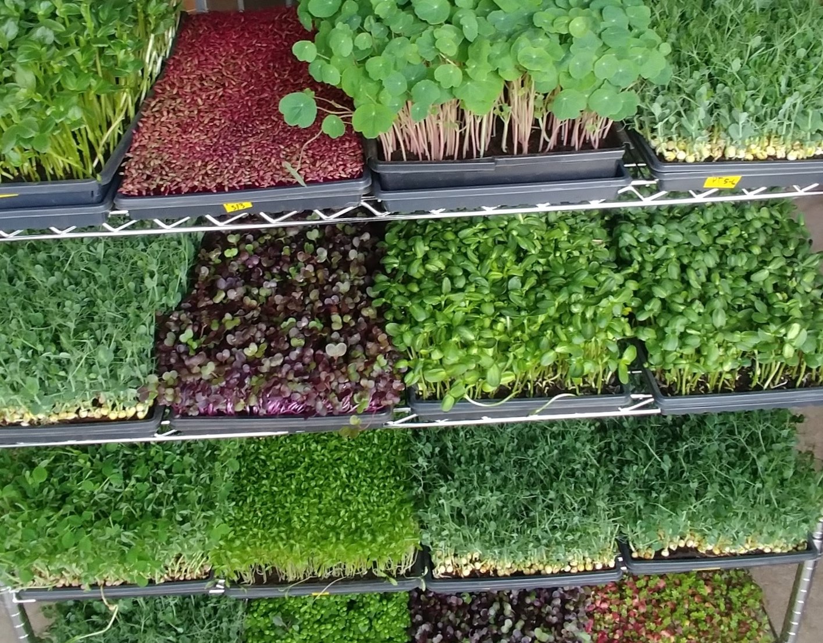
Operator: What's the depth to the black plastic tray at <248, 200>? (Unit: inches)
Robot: 45.5
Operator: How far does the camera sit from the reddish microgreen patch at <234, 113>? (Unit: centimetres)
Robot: 123.7
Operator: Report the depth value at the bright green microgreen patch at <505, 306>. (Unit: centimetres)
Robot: 128.6
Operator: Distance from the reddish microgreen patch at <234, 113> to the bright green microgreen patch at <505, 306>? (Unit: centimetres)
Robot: 40.1
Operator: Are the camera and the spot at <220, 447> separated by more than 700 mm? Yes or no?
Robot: yes
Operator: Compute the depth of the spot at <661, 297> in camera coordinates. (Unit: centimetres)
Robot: 131.5
